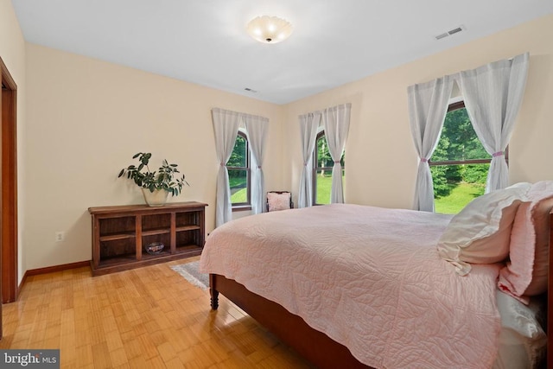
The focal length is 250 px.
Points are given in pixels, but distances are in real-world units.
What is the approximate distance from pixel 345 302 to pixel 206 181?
11.2 ft

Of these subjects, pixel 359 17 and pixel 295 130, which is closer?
pixel 359 17

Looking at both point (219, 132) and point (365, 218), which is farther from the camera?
point (219, 132)

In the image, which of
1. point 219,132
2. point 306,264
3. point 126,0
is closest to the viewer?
point 306,264

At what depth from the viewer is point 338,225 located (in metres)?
1.78

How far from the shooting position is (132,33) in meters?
2.59

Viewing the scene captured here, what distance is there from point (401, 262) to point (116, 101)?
3.79 metres

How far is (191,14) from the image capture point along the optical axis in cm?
228

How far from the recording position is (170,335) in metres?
1.79

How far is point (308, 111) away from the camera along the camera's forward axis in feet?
14.9

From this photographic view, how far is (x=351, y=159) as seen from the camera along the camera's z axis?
3830 mm

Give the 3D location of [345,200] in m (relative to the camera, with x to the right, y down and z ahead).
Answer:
(1.08, 0.24, 3.89)

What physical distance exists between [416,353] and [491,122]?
2.62 m

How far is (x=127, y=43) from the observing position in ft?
9.21

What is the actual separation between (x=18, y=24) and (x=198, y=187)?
8.57 ft

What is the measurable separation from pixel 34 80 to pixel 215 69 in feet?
6.74

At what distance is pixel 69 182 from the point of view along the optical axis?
9.98 ft

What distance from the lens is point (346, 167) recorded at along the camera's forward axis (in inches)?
154

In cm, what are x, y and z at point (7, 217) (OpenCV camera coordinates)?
(-241, 29, 222)

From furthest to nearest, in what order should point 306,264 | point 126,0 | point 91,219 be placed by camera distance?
point 91,219 → point 126,0 → point 306,264

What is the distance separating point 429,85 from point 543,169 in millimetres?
1401

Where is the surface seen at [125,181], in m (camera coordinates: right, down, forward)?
(-2.07, -0.04, 3.41)

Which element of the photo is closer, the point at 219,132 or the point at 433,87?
the point at 433,87
